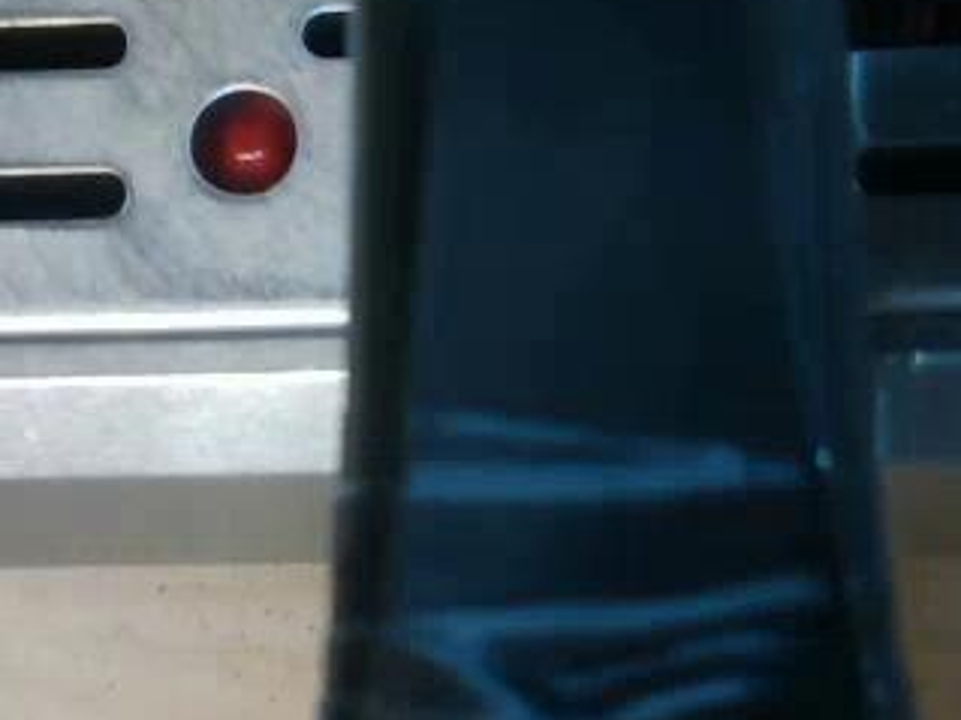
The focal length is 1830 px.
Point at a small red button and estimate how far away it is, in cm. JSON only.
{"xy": [242, 134], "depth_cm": 18.7}
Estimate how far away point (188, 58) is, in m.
0.188
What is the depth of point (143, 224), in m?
0.187
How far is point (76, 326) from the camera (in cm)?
18.7
